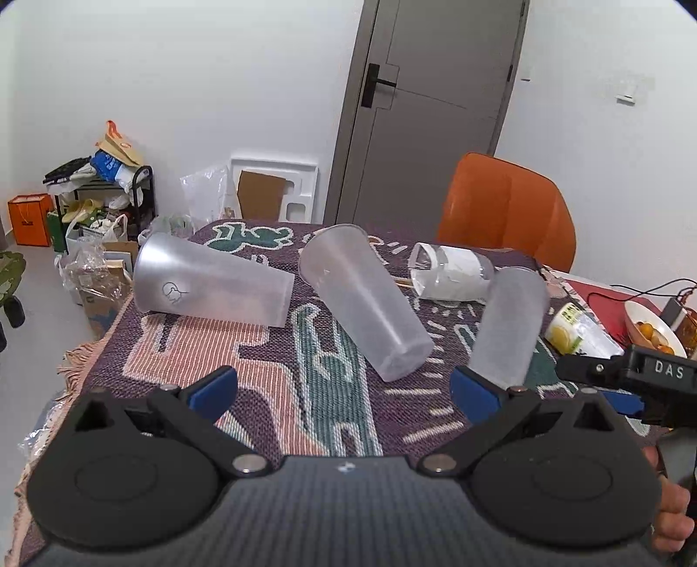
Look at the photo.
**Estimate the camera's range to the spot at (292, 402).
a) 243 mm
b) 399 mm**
a)

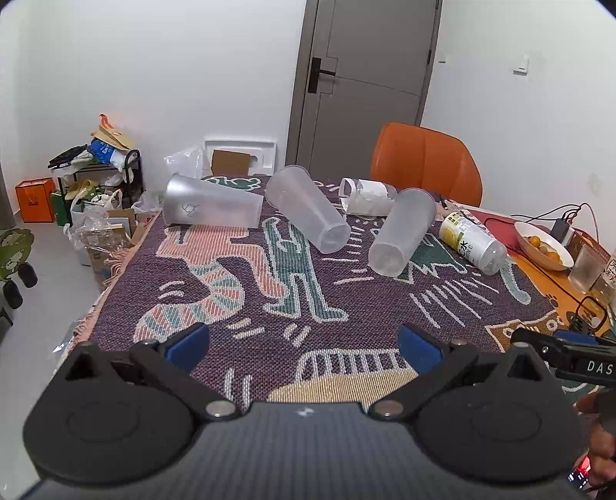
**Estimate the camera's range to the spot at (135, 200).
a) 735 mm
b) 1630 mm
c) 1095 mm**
b)

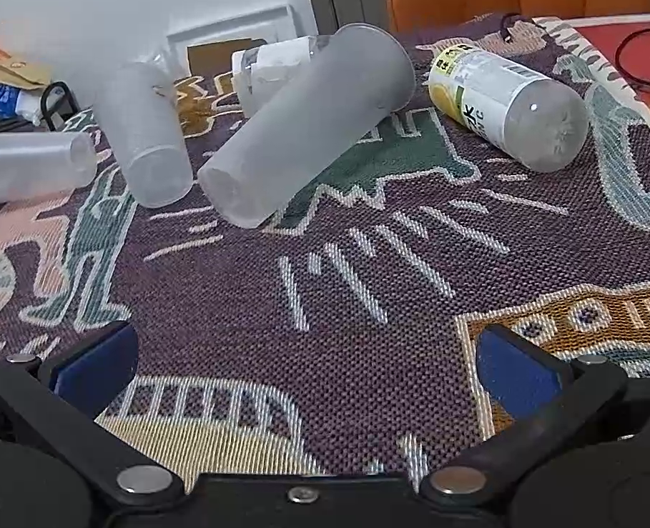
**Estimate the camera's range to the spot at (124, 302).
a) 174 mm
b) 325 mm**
b)

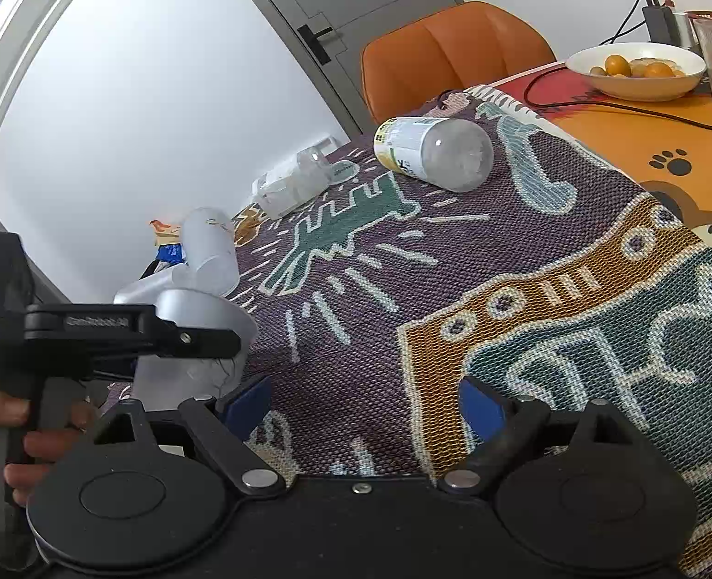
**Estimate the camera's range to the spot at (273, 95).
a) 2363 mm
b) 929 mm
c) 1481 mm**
c)

